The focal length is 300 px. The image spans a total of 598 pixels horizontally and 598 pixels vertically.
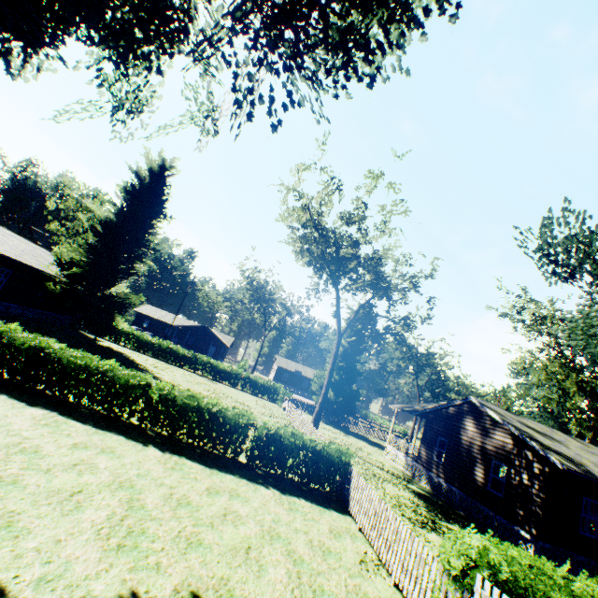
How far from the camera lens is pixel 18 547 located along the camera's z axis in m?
4.74

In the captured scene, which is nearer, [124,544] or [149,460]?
[124,544]

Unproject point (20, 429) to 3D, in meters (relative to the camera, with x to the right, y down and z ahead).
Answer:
(-7.67, 3.58, 8.22)

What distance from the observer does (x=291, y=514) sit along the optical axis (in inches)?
369

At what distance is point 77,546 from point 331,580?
5366 millimetres

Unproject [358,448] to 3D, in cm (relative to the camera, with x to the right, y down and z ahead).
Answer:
(520, 1315, 2622)

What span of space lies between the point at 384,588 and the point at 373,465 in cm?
1511

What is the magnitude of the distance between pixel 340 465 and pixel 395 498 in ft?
16.5

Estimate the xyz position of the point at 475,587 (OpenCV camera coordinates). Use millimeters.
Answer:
(3313, 5423, 5625)

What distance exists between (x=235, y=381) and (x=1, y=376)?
2733cm

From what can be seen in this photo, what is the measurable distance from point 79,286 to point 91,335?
633 cm

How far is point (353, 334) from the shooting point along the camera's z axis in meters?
39.3

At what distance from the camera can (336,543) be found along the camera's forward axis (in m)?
8.66

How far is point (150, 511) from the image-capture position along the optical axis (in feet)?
22.5

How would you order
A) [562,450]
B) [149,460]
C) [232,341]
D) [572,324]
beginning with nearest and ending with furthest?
[149,460] → [562,450] → [572,324] → [232,341]

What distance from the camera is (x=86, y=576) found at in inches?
184

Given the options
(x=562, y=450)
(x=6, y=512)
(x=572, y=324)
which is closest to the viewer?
(x=6, y=512)

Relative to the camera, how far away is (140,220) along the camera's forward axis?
94.7 feet

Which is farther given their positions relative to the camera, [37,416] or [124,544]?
[37,416]

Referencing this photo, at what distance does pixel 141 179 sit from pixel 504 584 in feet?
119

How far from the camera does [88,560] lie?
4988mm

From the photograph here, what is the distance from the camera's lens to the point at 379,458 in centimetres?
2569
